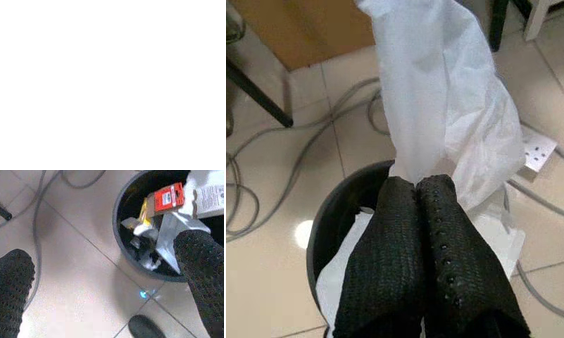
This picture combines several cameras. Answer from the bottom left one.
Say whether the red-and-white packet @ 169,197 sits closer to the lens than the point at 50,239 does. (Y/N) Y
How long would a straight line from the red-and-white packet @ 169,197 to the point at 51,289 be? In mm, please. 420 millimetres
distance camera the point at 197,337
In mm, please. It's about 652 millimetres away.
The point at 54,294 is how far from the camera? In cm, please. Around 68.7 centimetres.
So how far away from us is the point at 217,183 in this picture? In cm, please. I'd say 46.7 centimetres.
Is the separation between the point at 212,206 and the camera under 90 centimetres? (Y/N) Y
